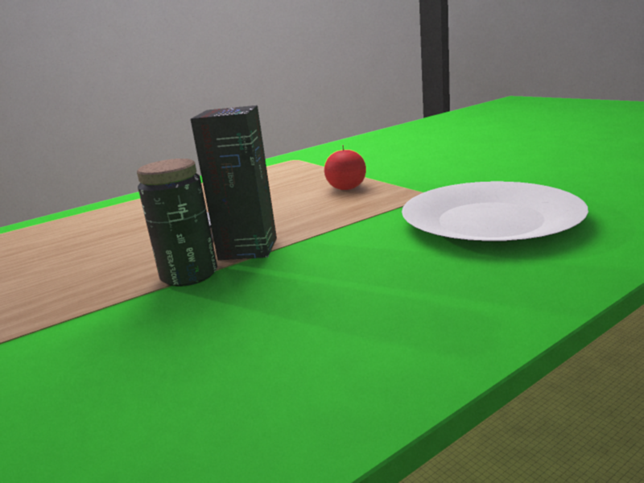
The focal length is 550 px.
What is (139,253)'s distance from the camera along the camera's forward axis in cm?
80.0

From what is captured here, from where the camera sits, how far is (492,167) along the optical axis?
1033 millimetres

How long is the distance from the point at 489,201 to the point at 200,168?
1.438 ft

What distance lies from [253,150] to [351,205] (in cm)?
25.7

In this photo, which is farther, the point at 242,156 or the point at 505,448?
the point at 505,448

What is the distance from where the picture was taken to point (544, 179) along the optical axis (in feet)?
3.054

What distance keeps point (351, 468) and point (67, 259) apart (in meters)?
0.602

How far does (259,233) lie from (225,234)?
0.046 metres

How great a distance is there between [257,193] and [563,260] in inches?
14.96

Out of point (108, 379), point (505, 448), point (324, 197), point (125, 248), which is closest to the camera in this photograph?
point (108, 379)

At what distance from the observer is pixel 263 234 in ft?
2.375

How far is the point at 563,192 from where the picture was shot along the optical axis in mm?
797

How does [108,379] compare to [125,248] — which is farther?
[125,248]

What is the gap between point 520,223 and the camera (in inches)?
29.53

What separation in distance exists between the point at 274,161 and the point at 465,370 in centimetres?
89.3

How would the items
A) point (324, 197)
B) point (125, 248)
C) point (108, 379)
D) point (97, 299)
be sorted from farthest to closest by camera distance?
1. point (324, 197)
2. point (125, 248)
3. point (97, 299)
4. point (108, 379)

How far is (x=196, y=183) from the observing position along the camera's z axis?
0.650 m

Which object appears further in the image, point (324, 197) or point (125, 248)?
point (324, 197)

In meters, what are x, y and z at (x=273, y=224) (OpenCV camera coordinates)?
(-0.069, -0.023, 0.779)

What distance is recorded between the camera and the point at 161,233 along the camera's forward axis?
2.128 feet

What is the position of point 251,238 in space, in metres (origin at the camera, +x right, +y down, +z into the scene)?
(-0.094, -0.004, 0.728)

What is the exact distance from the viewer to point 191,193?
2.114 ft

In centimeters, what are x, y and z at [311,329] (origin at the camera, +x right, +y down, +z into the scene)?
(-1.1, 8.9, 55.5)
